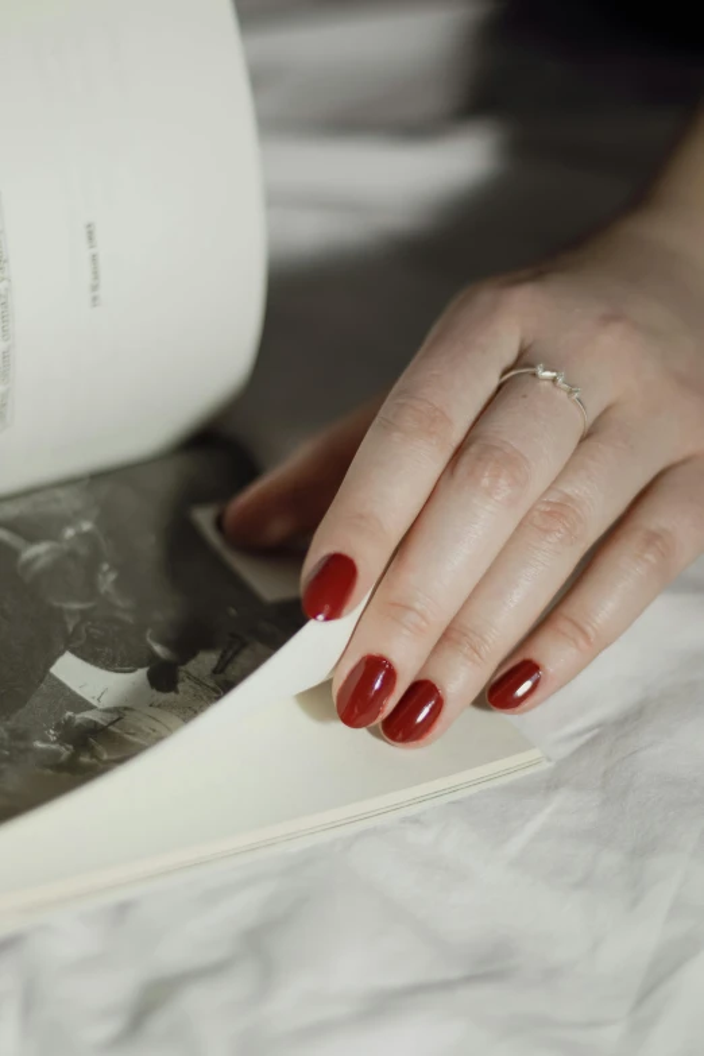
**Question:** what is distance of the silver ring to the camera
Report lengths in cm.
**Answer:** 35

